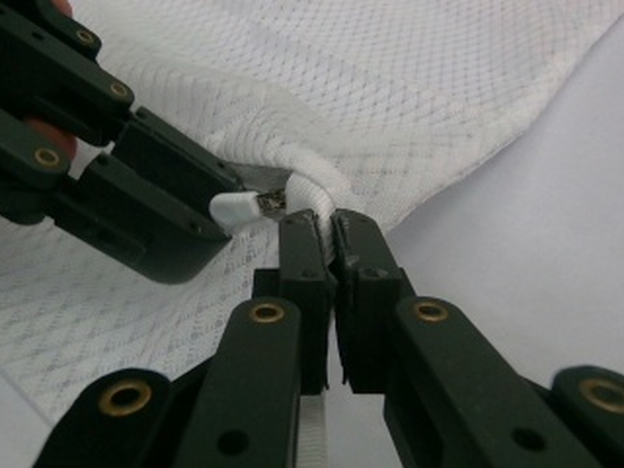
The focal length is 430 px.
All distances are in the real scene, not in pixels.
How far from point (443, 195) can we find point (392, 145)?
0.028 meters

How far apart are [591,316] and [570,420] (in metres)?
0.100

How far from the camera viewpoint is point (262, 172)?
13.5 cm

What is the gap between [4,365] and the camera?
5.10 inches

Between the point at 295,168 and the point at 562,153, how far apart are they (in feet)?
0.417

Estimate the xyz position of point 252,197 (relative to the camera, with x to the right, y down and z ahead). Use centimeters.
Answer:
(-1.5, -0.9, 10.9)

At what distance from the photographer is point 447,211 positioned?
16.0cm

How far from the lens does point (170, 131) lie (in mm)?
107

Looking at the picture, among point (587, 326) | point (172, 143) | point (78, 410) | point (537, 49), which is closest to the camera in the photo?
point (78, 410)

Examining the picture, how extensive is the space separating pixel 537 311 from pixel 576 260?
0.027 m

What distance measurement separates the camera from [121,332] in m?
0.134

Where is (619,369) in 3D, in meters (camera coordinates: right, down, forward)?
(0.092, 0.041, 0.129)

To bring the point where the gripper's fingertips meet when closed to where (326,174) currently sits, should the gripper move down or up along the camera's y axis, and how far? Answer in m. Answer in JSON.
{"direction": "up", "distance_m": 0.023}

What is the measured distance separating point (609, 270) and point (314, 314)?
125mm

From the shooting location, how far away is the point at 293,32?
230 mm

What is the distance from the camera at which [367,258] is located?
8.2 cm

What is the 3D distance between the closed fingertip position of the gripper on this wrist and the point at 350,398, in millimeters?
40

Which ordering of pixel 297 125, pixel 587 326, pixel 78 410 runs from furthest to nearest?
pixel 297 125
pixel 587 326
pixel 78 410

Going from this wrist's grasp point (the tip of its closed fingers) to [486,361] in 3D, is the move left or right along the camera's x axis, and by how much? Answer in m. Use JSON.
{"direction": "right", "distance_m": 0.019}

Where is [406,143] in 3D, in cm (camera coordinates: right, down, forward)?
(3.7, -3.6, 16.9)

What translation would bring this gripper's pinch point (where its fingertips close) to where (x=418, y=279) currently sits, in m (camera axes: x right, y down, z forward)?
(0.030, 0.009, 0.031)

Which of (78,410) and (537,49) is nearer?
(78,410)

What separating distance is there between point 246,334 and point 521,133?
6.67 inches

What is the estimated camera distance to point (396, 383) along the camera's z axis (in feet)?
0.245

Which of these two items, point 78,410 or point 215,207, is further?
point 215,207

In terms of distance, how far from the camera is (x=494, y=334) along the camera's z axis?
0.440ft

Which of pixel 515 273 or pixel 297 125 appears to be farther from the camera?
pixel 297 125
